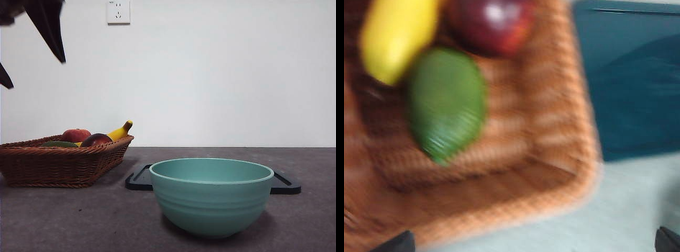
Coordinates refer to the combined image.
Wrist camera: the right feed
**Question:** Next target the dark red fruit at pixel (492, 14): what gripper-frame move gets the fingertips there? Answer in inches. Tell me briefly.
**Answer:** 1.3 inches to the left, 3.4 inches up and 6.1 inches forward in the gripper frame.

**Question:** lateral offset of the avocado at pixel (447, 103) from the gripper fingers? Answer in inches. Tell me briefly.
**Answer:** Something like 2.5 inches to the left.

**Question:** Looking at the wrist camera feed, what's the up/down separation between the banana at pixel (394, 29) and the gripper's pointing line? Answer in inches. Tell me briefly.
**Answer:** Approximately 3.0 inches up.

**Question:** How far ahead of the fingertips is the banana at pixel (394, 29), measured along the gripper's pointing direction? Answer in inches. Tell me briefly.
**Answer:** I'd say 5.8 inches.

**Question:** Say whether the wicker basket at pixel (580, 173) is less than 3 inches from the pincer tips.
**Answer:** no

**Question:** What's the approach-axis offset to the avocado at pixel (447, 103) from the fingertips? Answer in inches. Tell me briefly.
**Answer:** That'd be 4.9 inches.

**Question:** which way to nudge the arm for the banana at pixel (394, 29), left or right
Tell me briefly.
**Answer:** I'd say left.

